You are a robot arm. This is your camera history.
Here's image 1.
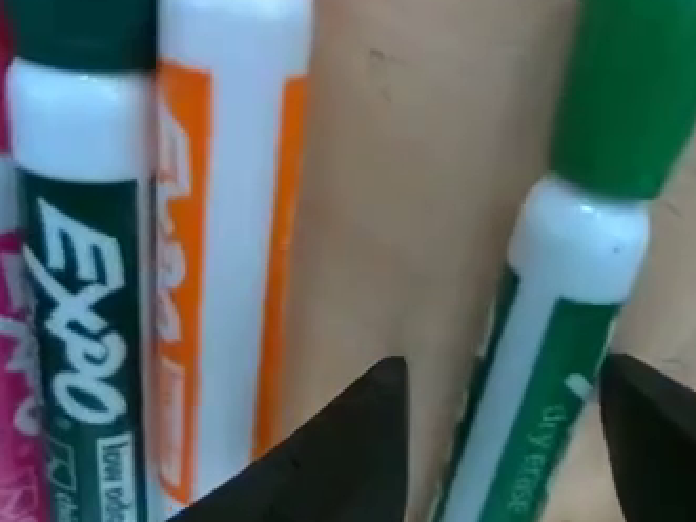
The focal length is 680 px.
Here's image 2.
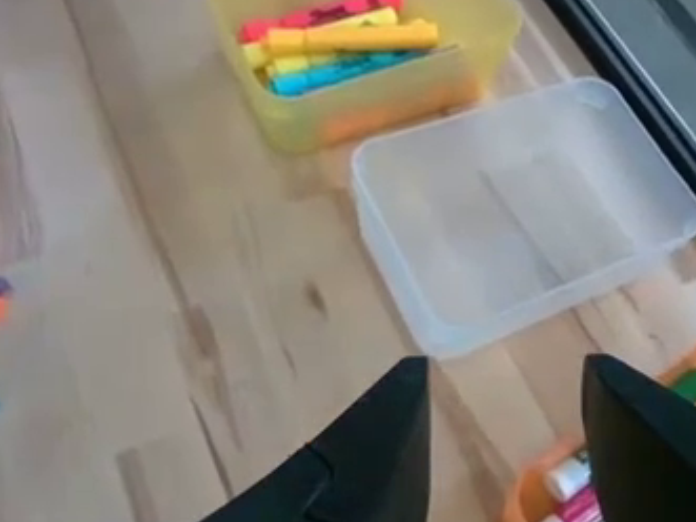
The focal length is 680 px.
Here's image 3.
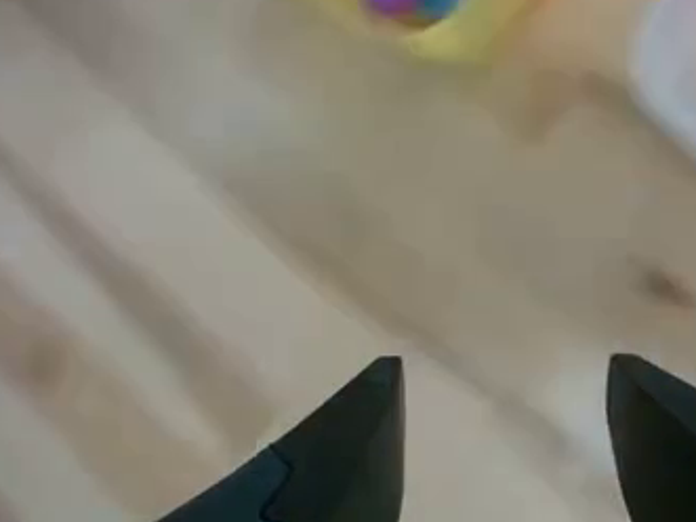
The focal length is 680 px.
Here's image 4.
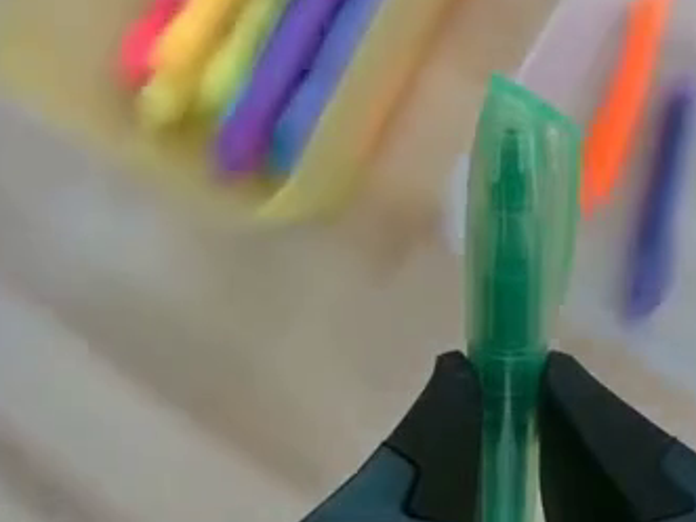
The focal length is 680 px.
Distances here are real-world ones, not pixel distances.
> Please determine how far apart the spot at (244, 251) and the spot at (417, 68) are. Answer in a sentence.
I'd say 0.10 m.
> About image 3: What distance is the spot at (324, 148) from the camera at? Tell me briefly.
0.28 m from the camera.
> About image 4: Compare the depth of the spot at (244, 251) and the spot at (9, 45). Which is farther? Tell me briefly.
Looks like the spot at (9, 45).
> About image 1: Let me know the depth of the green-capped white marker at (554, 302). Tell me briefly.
About 0.09 m from the camera.
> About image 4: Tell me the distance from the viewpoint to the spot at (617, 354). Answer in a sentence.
I'd say 0.23 m.
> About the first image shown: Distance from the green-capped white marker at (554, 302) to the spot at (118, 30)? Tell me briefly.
Just about 0.06 m.
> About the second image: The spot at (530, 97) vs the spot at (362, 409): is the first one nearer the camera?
No
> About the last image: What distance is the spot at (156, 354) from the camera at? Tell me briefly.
Close to 0.29 m.
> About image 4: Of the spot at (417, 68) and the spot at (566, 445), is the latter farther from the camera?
No
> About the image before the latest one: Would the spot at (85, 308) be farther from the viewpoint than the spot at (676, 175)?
Yes
